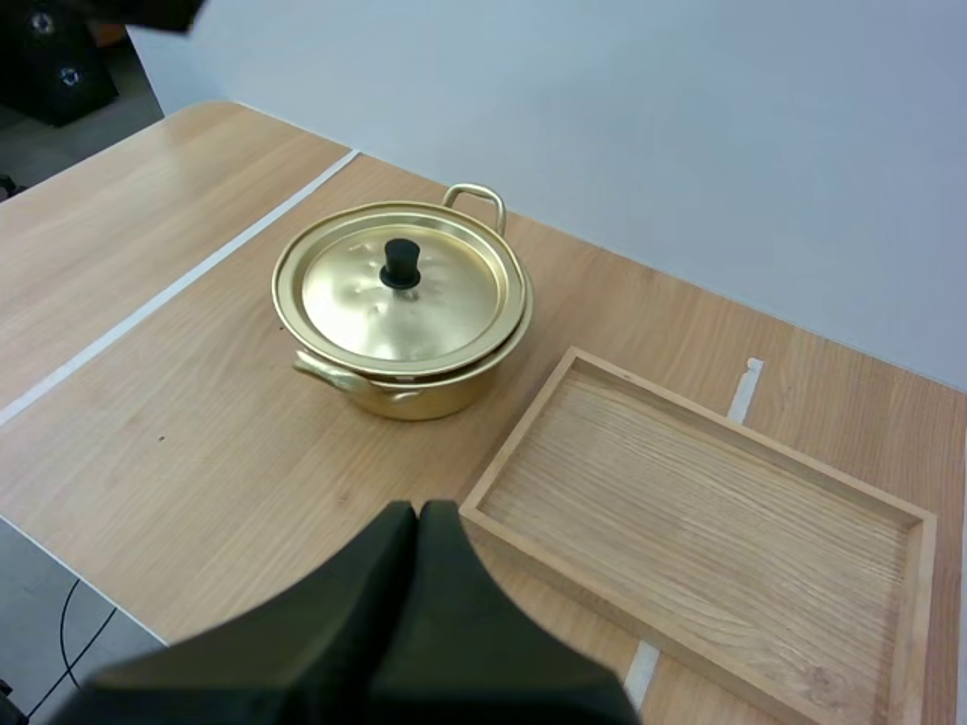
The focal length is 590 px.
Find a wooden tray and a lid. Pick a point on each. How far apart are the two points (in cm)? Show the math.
Wooden tray: at (760, 565), depth ≈ 35.6 cm
Lid: at (398, 287), depth ≈ 38.8 cm
Difference across the image ≈ 28.6 cm
Depth difference = 38.8 - 35.6 = 3.2 cm
Straight-line distance = sqrt(difference across the image^2 + depth difference^2) = sqrt(28.6^2 + 3.2^2) = 28.8 cm
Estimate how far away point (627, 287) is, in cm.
51.6
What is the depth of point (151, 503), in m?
0.37
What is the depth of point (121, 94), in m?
2.09
